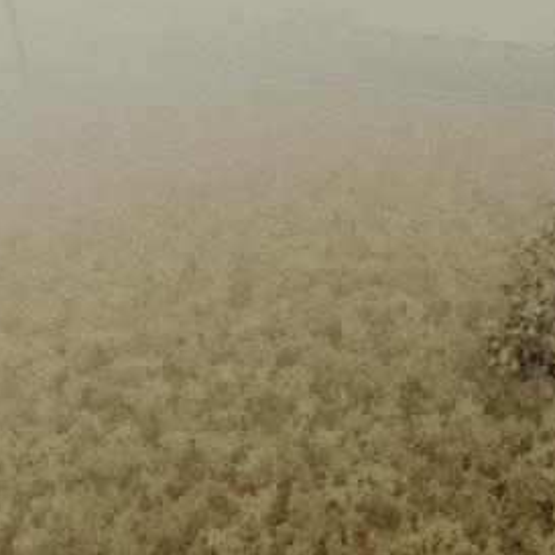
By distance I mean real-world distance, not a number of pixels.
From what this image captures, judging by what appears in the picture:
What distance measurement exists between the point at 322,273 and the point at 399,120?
9.24 meters

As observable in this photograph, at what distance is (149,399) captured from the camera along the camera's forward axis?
9.84 metres

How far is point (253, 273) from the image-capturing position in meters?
12.6

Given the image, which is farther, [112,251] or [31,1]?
[31,1]

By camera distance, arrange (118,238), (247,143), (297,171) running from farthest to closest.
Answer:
(247,143) → (297,171) → (118,238)

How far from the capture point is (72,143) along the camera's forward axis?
20.4 metres

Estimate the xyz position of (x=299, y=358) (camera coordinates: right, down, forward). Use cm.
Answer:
(41, 122, 1083)

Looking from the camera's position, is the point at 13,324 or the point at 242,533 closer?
the point at 242,533

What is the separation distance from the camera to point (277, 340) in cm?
1059

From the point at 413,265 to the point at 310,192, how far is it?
424 cm

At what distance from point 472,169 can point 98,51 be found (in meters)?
22.1

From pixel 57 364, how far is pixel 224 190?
7186 millimetres

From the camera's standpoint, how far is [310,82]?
84.8 ft

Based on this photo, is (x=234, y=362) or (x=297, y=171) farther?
(x=297, y=171)

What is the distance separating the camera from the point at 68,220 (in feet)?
51.2

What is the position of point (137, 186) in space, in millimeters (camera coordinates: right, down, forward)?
(-3639, -2539, 17653)

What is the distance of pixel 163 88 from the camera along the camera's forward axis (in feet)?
82.6

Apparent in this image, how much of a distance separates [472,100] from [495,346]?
1572cm

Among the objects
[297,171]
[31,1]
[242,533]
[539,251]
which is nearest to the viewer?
[242,533]

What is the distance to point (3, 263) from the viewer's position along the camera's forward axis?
1353 centimetres

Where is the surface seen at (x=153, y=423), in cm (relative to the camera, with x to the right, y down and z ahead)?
(-162, 190, 962)

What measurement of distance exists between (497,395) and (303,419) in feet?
9.05
